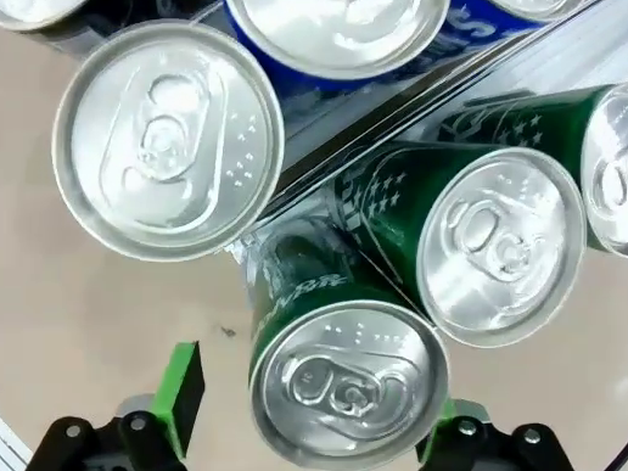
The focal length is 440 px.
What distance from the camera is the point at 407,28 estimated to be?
3.50 inches

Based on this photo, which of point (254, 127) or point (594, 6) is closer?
point (254, 127)

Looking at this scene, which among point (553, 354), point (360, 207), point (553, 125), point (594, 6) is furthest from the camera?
point (553, 354)

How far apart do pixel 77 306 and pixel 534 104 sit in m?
0.256

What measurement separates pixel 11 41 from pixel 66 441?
0.233 meters

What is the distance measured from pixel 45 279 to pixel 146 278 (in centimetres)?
6.7

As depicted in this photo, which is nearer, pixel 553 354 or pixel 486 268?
pixel 486 268

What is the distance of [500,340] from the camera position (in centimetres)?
11.0

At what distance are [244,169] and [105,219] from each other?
1.35 inches

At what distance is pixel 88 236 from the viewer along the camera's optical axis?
22.7 centimetres

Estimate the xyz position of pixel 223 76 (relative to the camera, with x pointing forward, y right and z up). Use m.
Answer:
(0.085, -0.019, 0.033)

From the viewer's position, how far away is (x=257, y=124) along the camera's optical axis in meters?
0.089

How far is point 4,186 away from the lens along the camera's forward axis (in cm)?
21.4

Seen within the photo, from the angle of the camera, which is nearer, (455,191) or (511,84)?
(455,191)

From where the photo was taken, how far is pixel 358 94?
22.4 centimetres

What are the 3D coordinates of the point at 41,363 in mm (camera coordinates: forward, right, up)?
(238, -176, -84)

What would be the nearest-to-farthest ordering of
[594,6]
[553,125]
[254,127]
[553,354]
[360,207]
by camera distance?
[254,127] → [553,125] → [360,207] → [594,6] → [553,354]

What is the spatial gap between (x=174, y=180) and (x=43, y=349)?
22.2cm

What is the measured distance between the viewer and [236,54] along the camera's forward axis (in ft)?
0.276

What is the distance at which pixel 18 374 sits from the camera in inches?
9.36

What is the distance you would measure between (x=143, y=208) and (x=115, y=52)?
3.5 cm

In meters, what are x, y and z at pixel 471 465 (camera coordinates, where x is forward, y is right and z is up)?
(0.083, 0.035, -0.051)

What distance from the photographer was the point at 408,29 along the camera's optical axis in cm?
8.9
